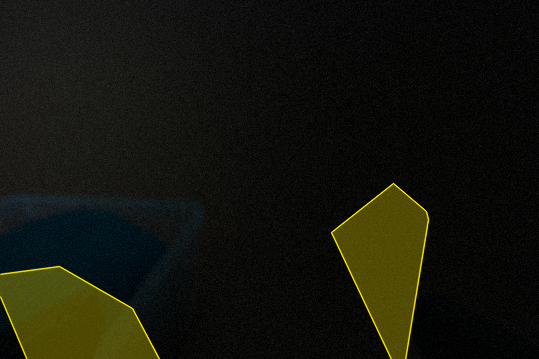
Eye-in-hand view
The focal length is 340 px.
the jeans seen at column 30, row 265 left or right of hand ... left
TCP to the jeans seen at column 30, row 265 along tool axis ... 16 centimeters
